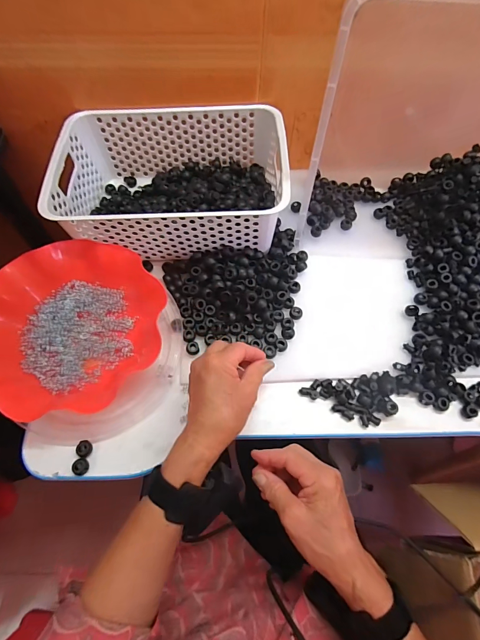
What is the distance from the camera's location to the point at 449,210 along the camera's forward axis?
1.643 feet

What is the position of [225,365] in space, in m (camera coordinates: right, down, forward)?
(-0.014, 0.046, 0.341)

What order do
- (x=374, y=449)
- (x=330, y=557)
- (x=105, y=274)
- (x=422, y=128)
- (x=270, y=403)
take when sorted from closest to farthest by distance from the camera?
(x=330, y=557)
(x=270, y=403)
(x=105, y=274)
(x=422, y=128)
(x=374, y=449)

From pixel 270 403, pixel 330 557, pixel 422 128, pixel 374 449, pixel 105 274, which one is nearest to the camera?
pixel 330 557

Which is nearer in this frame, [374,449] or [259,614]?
[259,614]

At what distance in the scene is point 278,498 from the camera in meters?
0.33

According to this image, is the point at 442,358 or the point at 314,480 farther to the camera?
the point at 442,358

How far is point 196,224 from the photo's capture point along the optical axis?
430mm

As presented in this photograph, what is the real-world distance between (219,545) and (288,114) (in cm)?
62.7

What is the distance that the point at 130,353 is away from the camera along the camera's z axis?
43.8cm

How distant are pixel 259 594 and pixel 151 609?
0.444 feet

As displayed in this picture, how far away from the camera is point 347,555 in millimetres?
297

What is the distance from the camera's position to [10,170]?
0.54 meters

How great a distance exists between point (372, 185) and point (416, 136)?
0.297 ft

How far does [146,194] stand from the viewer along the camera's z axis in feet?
1.80

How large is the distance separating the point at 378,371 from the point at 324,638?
279 millimetres

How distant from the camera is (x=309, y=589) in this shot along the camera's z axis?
13.80 inches

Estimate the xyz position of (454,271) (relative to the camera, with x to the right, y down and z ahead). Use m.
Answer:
(0.302, -0.068, 0.478)

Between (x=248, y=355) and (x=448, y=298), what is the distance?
29.5 centimetres

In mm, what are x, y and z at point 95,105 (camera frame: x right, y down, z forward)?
(-228, -338, 538)

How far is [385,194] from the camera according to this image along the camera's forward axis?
0.56m

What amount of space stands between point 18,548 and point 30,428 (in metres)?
0.82
